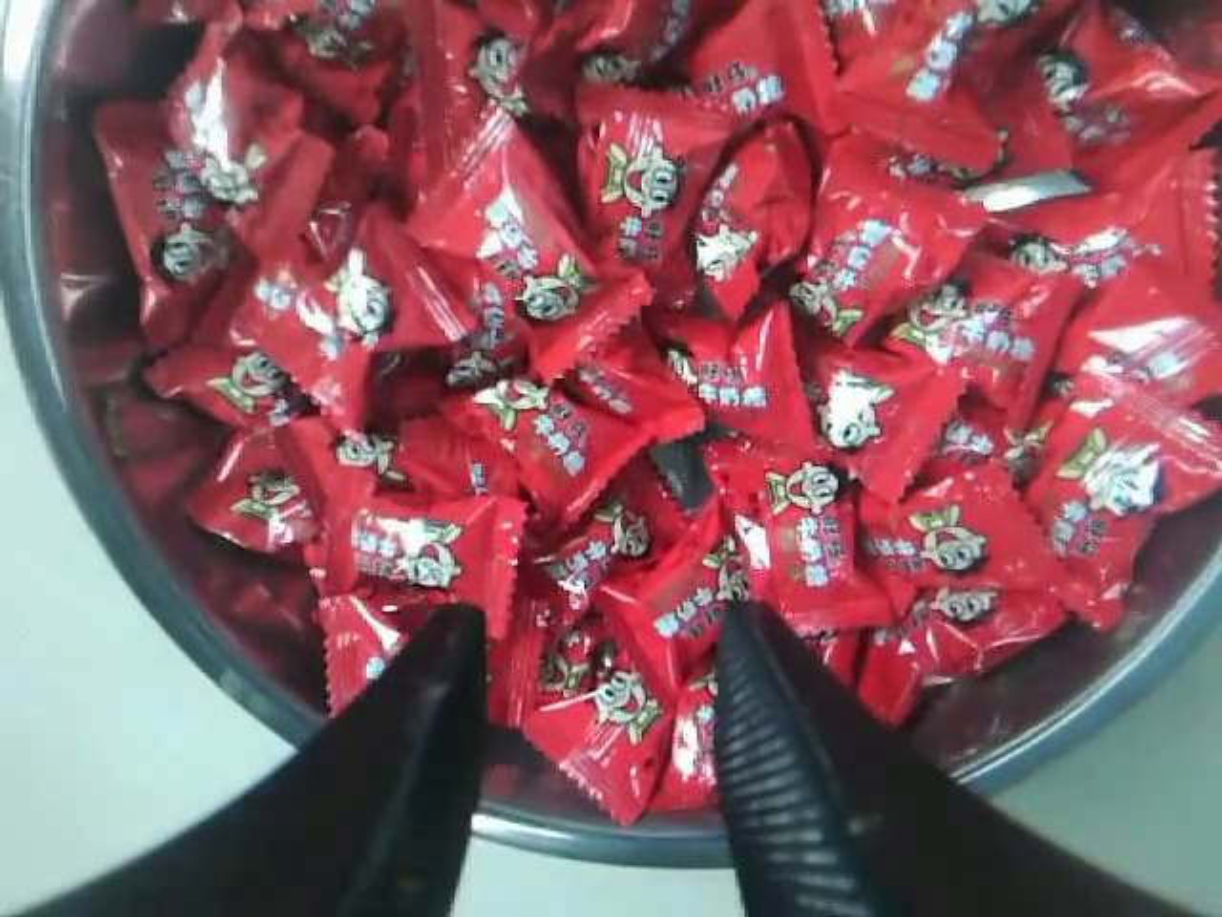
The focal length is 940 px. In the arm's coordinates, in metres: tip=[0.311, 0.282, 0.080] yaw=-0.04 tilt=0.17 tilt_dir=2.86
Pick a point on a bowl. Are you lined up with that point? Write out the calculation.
Bowl: at (128, 449)
Spot straight below the gripper: (671, 438)
Error right in the image ≈ -0.107 m
Error up in the image ≈ 0.000 m
Image right, in the arm's axes = (cos(yaw), sin(yaw)) = (cos(-0.04), sin(-0.04)) = (0.999, -0.040)
Image up, in the arm's axes = (-sin(yaw), cos(yaw)) = (0.040, 0.999)
Move = error right × image right + error up × image up = -0.107 × (0.999, -0.040) + 0.000 × (0.040, 0.999) = (-0.107, 0.004) m
New position = tip + move = (0.311, 0.282) + (-0.107, 0.004) = (0.204, 0.286) m
Length of the move = √((-0.107)² + 0.004²) = 0.107 m
Lined up (within 0.02 m)? 0.107 ≥ 0.02, so no
